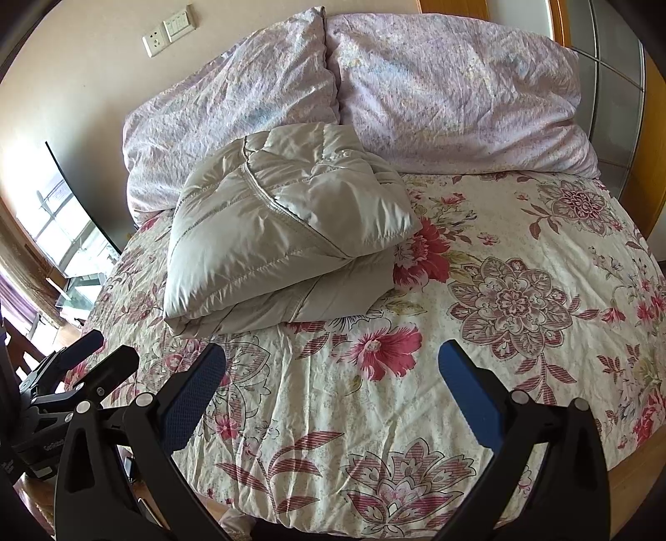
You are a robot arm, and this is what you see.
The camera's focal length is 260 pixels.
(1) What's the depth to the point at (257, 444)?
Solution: 191 millimetres
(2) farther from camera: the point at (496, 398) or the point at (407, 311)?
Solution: the point at (407, 311)
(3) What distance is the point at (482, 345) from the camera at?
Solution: 206 millimetres
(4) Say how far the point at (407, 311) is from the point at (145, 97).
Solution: 870 millimetres
